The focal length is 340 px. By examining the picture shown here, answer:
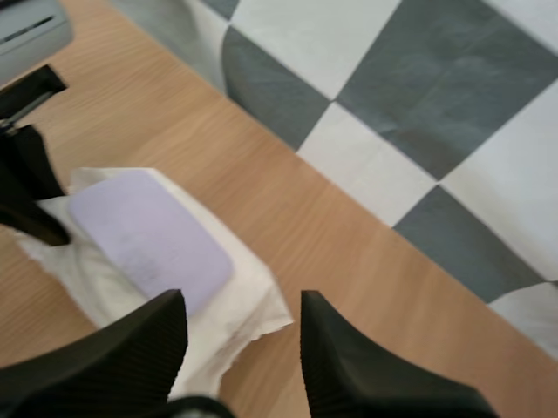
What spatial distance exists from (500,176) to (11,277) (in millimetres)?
448

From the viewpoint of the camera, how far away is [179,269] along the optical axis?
0.237m

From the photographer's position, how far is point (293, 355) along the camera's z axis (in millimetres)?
305

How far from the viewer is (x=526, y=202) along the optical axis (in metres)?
0.335

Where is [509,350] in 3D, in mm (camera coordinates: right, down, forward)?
(269, 163, 394)

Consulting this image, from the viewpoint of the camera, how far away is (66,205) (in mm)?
217

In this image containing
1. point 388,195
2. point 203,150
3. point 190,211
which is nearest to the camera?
point 190,211

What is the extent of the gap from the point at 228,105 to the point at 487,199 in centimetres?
32.3

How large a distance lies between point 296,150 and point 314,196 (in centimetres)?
7.0

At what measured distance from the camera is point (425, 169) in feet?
1.248

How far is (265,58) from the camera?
40.3cm

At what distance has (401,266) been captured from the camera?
0.403 meters

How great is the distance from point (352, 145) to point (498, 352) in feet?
0.967

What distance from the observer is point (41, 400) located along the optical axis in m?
0.053

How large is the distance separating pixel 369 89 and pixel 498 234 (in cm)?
21.3

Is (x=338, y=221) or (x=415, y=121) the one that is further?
(x=338, y=221)

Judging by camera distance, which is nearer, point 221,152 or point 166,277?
point 166,277

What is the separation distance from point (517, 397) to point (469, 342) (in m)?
0.071

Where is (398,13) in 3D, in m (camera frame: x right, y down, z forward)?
(0.114, -0.193, 0.324)

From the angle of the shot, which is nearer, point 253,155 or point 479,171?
point 479,171

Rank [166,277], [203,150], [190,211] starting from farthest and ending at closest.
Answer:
[203,150]
[190,211]
[166,277]

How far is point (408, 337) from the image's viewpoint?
0.356 metres

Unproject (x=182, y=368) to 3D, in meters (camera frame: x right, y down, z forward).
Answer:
(-0.062, 0.099, 0.213)
